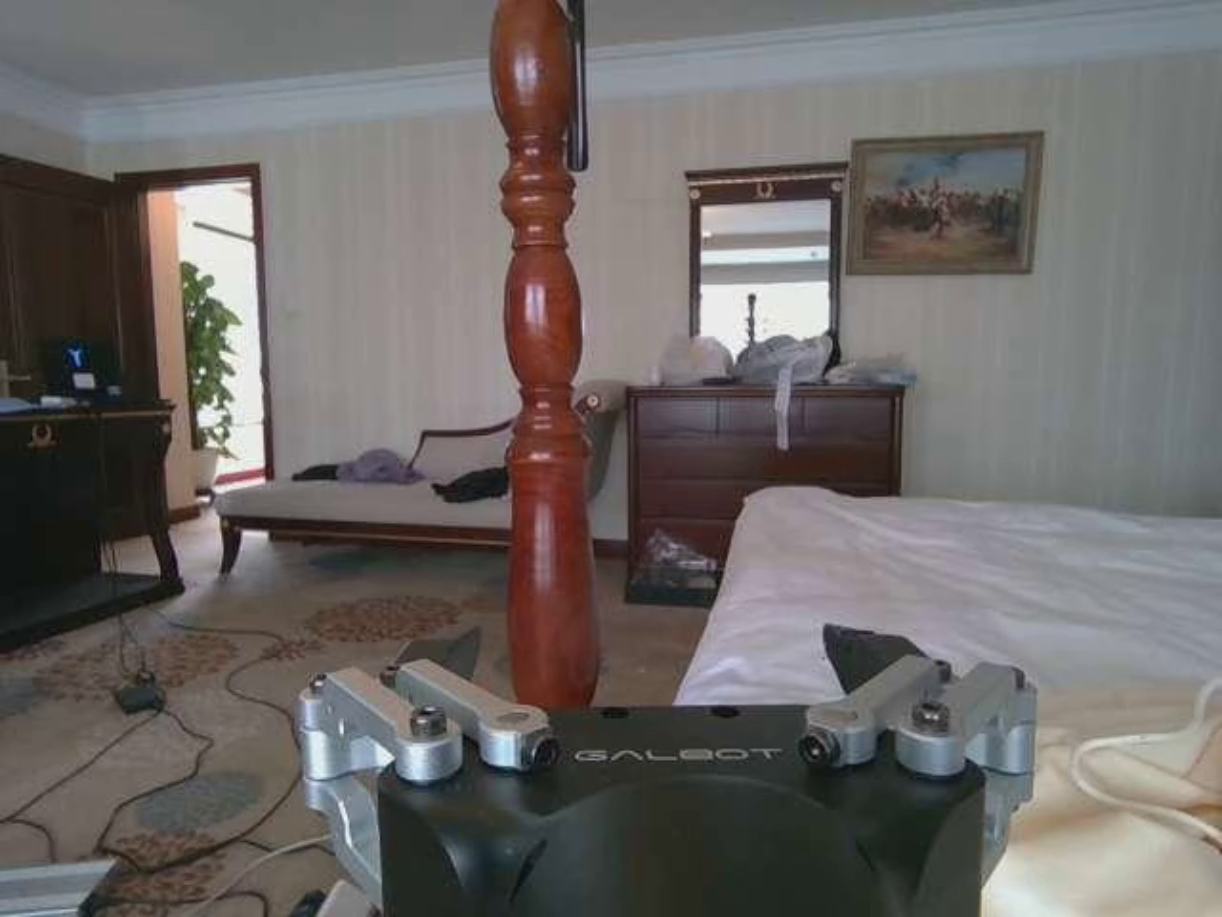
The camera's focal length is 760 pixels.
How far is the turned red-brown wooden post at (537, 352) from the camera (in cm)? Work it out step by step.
Physical span ≈ 6.7 cm
Opposite edges: (511, 354), (579, 351)
Span in pixels = sqrt((579 - 511)^2 + (354 - 351)^2) = 68 px
Depth = focal length * physical span / span in pixels = 760 * 6.7 / 68 = 74.9 cm
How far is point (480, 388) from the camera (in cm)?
399.0
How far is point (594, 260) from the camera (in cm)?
379.3
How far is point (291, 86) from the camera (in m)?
4.032
